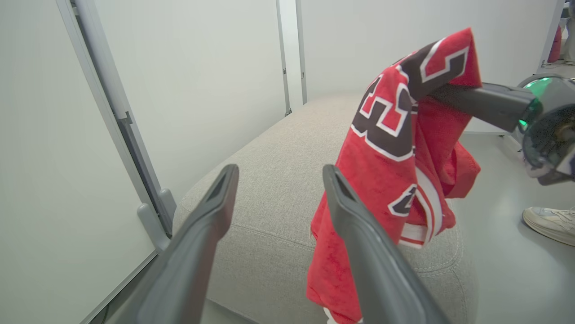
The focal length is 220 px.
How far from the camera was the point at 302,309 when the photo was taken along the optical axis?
338mm

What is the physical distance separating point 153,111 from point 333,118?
22.08 inches

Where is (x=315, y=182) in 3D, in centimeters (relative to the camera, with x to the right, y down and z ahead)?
(5.3, 5.1, 41.9)

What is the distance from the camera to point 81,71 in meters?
0.474

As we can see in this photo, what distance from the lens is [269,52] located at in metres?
1.242

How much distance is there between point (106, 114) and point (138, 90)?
10.9 cm

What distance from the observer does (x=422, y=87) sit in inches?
5.15

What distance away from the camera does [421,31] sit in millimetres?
1028

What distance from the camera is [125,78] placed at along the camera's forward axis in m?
0.562

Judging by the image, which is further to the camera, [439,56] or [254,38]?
[254,38]

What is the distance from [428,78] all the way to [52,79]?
2.149 ft

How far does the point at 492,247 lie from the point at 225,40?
1.184m

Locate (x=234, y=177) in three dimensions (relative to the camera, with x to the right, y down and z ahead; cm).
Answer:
(-2.4, 1.0, 9.8)

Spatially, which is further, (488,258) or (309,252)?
(488,258)

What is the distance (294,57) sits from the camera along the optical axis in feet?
4.599

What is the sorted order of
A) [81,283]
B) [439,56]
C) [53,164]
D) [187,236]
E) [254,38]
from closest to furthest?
[187,236]
[439,56]
[53,164]
[81,283]
[254,38]

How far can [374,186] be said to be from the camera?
0.452 ft

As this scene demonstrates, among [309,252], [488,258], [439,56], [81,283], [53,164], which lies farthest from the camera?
[488,258]

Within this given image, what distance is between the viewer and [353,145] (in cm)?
15.1

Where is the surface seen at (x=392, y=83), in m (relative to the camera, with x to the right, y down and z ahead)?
(0.062, -0.042, 0.129)

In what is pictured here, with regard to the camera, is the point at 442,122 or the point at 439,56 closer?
the point at 439,56

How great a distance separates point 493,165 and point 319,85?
0.995 meters

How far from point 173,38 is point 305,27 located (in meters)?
0.856
